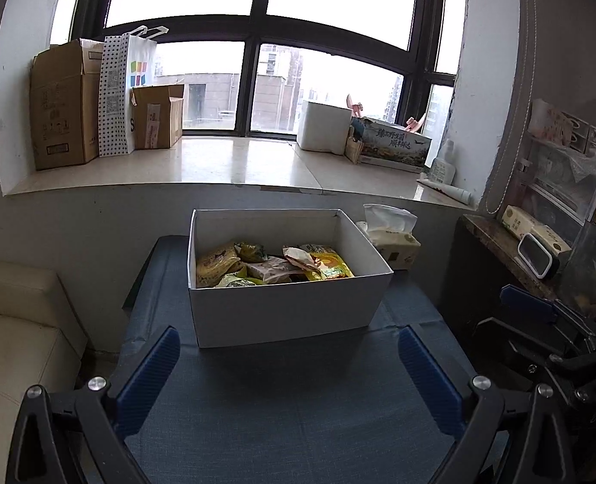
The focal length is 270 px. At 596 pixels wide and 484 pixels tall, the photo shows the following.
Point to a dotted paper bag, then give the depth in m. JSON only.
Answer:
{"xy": [124, 93], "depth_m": 0.560}

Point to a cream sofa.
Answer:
(3, 339)

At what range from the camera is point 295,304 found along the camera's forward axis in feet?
1.12

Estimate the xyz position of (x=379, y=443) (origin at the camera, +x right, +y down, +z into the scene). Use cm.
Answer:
(10.7, 25.7, 25.5)

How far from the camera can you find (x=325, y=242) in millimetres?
554

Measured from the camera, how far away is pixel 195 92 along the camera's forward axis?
87.7 centimetres

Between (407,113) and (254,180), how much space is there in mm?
886

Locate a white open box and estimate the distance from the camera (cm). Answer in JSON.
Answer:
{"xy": [283, 315], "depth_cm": 35.0}

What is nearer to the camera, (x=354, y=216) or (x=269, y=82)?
(x=354, y=216)

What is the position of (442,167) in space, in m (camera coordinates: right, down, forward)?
(0.513, -0.265, 0.813)

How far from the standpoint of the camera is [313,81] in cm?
95.4

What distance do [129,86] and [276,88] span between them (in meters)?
0.57

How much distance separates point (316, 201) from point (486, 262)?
2.620ft

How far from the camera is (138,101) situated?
2.063 ft

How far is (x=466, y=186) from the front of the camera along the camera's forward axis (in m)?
0.76

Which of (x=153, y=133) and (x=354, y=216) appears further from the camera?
(x=153, y=133)

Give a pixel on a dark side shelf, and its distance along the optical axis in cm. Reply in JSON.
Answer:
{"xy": [512, 248], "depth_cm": 56.5}

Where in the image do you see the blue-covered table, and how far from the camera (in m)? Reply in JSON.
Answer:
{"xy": [296, 416], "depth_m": 0.282}

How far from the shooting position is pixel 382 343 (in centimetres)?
40.2

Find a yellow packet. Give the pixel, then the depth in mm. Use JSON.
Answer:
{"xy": [331, 266], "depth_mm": 429}

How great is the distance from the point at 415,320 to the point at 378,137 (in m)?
0.65

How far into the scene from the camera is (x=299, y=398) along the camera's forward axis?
30.5 centimetres
